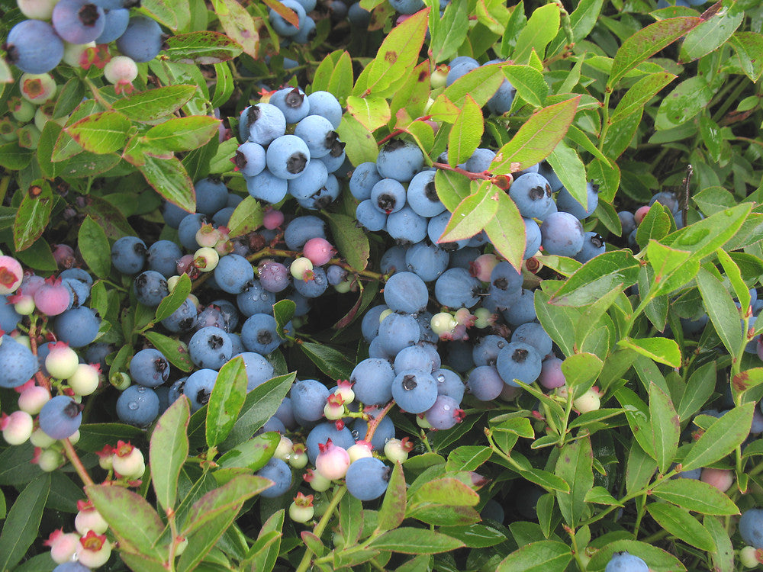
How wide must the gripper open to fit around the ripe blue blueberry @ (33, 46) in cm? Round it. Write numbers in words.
One centimetre.
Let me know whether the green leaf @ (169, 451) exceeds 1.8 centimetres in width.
No.
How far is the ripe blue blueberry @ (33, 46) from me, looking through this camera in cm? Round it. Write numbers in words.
Sixteen centimetres.
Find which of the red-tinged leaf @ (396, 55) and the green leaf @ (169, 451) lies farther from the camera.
The red-tinged leaf.
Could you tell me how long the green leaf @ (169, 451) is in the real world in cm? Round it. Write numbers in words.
Two centimetres.
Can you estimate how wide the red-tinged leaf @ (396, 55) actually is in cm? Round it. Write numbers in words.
One centimetre.
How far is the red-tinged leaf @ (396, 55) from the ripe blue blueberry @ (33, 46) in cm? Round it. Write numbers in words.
Eight centimetres.
